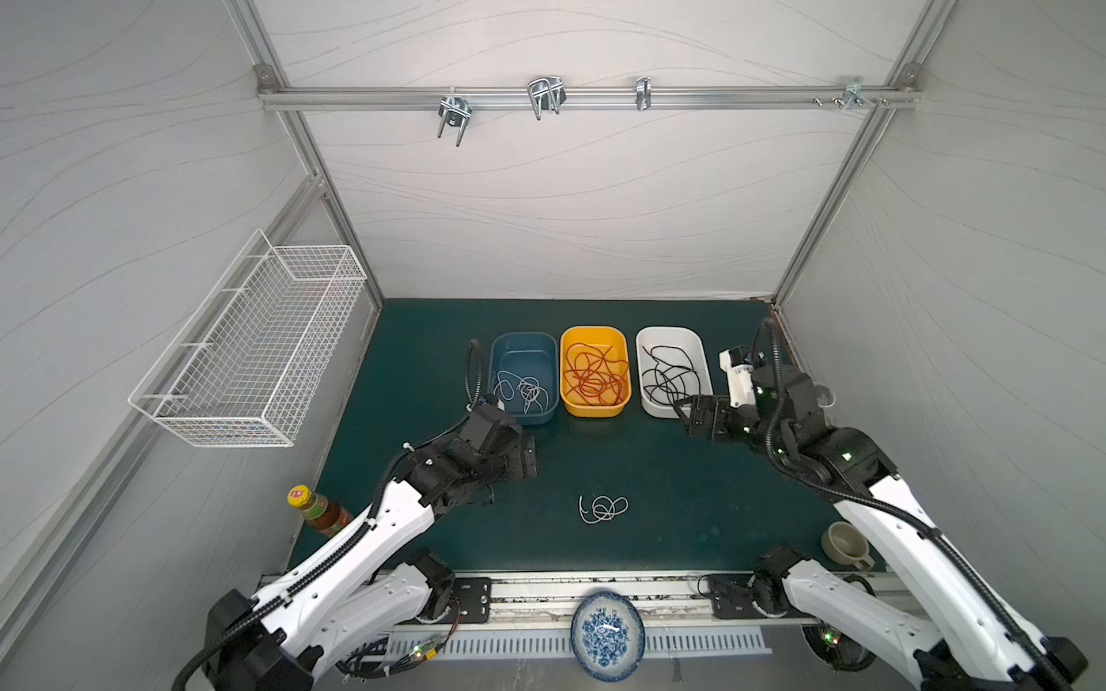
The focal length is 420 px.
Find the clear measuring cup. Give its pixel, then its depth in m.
(821, 390), 0.823 m
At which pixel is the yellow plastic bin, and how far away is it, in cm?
(596, 362), 108.3 cm
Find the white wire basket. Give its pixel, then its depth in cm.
(244, 371), 68.6 cm
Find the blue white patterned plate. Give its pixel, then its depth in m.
(607, 637), 0.709 m
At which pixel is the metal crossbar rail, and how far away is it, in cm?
(269, 99), 78.6 cm
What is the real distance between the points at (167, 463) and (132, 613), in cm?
19.0
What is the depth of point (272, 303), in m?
0.77
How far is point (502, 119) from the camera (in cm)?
86.7
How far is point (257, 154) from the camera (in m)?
0.77
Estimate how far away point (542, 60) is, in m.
0.79
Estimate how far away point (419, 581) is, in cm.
62.8
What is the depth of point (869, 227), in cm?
92.3
